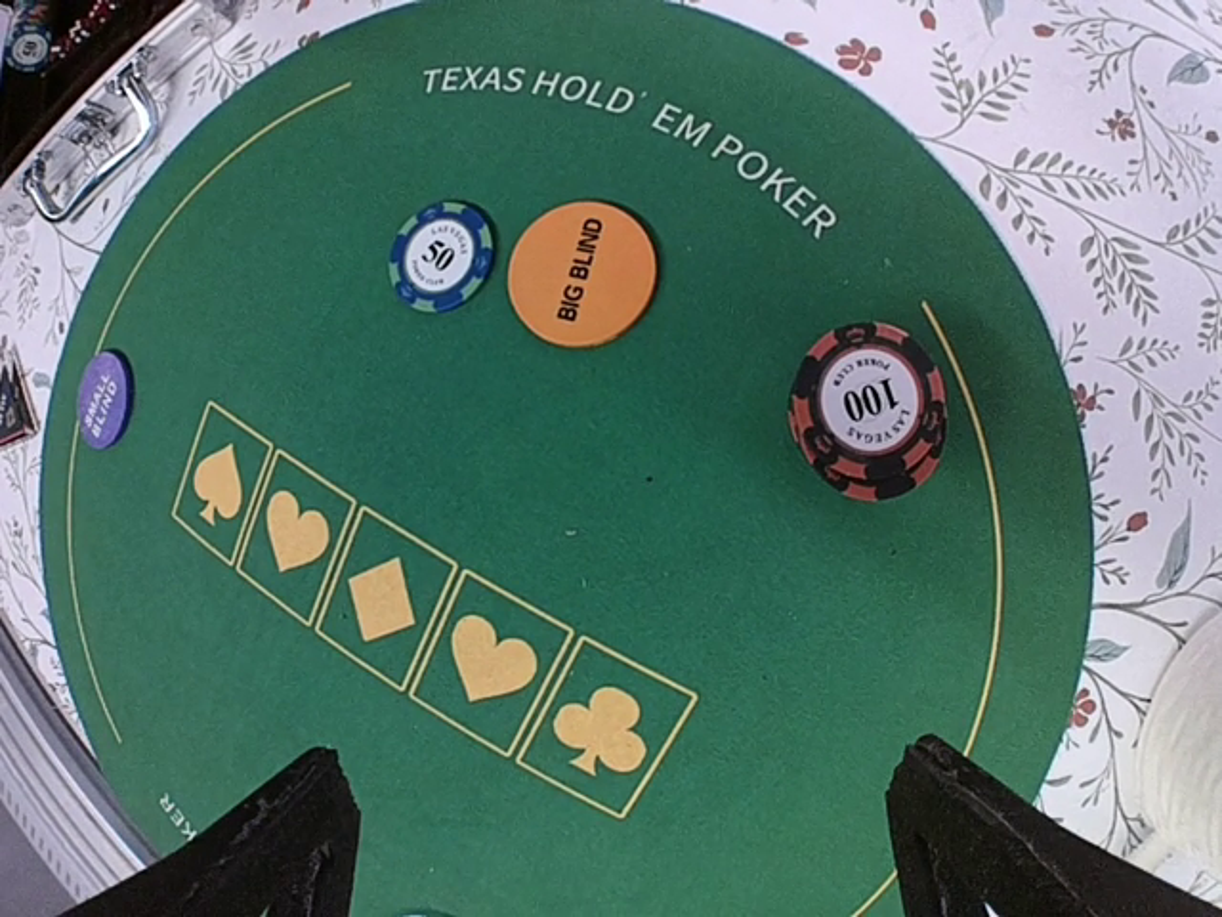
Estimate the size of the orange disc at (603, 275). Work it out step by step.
Real size: about 4.8 cm
Edge pixels: (510, 275), (655, 275)
Size in the image = 655 - 510 = 145 px
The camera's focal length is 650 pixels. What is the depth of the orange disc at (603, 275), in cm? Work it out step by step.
Distance from the camera = focal length * real size / size in the image = 650 * 4.8 / 145 = 21.5 cm
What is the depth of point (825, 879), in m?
0.190
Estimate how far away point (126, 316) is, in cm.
24.8
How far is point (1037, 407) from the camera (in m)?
0.179
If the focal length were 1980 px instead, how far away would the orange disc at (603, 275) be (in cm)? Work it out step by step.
Distance from the camera = focal length * real size / size in the image = 1980 * 4.8 / 145 = 65.5 cm
